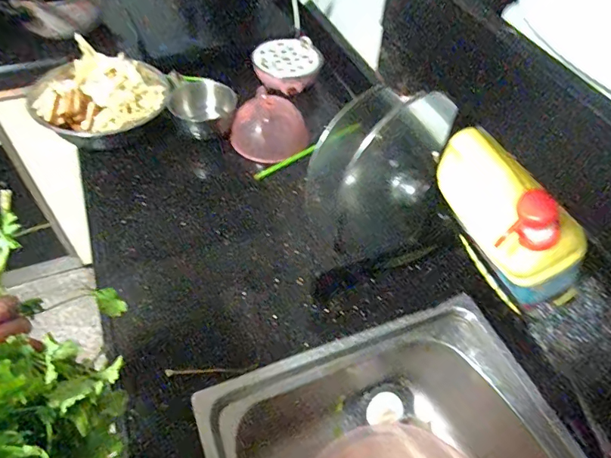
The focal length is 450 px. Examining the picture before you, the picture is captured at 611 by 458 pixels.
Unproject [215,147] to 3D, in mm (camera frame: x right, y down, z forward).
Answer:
(-170, -153, 844)

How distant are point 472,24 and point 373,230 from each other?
1.094 feet

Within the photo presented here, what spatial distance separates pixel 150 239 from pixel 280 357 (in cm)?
31.8

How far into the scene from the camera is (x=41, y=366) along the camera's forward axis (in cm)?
34.1

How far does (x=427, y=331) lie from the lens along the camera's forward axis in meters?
0.655

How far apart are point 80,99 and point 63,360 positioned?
2.023 feet

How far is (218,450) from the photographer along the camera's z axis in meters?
0.558

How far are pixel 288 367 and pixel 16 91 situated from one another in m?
0.985

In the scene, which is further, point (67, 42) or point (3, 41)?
point (67, 42)

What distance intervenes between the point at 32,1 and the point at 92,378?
3.207ft

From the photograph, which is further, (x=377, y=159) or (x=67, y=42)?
(x=67, y=42)

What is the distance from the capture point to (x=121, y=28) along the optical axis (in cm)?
122.7

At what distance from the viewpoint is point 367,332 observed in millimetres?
637

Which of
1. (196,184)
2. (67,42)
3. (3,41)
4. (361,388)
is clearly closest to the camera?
(361,388)

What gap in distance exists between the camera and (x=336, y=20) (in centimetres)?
105.5

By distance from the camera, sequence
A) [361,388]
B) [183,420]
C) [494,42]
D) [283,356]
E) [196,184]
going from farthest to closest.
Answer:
[196,184], [361,388], [283,356], [183,420], [494,42]

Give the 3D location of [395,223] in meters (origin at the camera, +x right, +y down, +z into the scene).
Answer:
(0.128, -0.008, 0.634)

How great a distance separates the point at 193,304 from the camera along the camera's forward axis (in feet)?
2.154

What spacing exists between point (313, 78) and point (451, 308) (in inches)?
22.24

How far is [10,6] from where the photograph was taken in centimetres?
94.7

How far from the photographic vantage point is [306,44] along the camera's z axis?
3.311ft

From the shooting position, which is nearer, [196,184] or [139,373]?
[139,373]

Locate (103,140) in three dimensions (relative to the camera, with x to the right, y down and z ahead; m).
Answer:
(-0.365, -0.161, 0.812)
